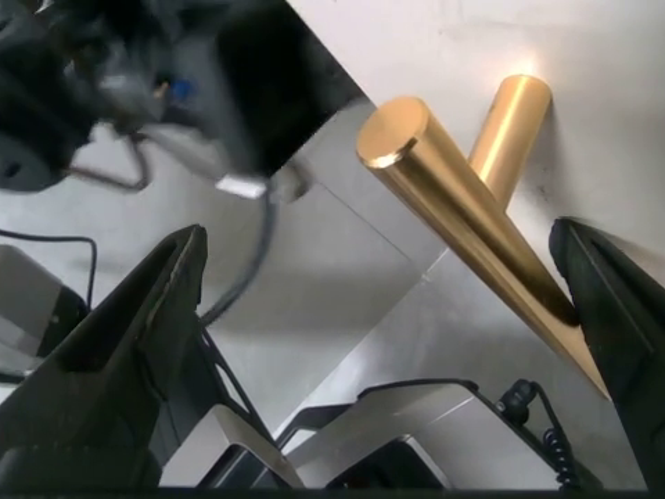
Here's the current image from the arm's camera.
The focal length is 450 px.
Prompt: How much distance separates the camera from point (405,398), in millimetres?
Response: Roughly 706 millimetres.

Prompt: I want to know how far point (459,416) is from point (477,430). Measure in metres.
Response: About 0.030 metres apart.

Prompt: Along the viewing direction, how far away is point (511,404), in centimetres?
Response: 65.1 centimetres, roughly.

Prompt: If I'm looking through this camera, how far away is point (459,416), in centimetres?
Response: I'd estimate 65.9 centimetres.

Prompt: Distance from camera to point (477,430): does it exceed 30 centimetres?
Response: Yep

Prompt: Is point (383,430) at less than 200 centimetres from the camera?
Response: Yep

